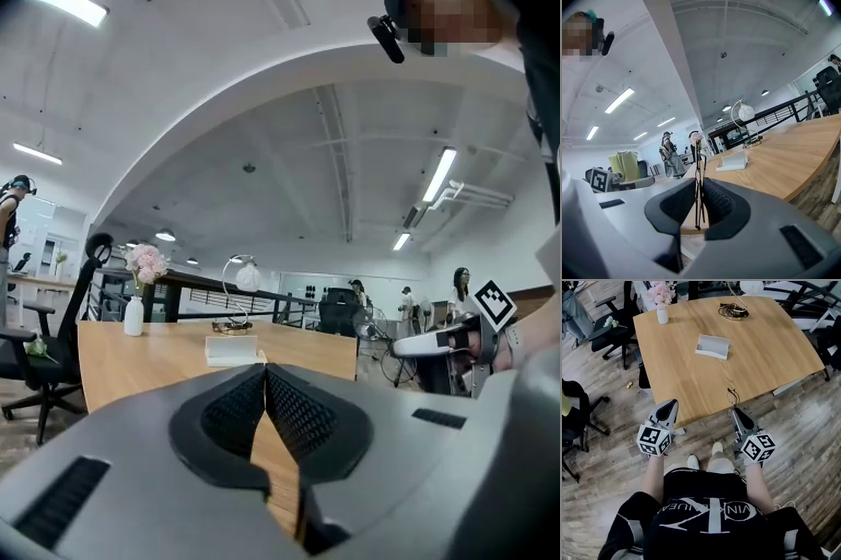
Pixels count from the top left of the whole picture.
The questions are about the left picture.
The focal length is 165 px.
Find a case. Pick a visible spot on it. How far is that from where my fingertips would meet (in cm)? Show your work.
Where the fingertips would meet: at (272, 356), depth ≈ 11.0 cm
Case: at (231, 350), depth ≈ 48.5 cm
Forward = object depth − fingertip depth = 48.5 − 11.0 = 37.5 cm
Right of the fingertips ≈ -10.1 cm
Down from the fingertips ≈ 16.2 cm
Straight-line distance = √(forward² + right² + down²) = √(37.5² + (-10.1)² + 16.2²) = 42.1 cm
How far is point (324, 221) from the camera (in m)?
4.483
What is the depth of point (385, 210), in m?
3.449
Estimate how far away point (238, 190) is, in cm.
353.6
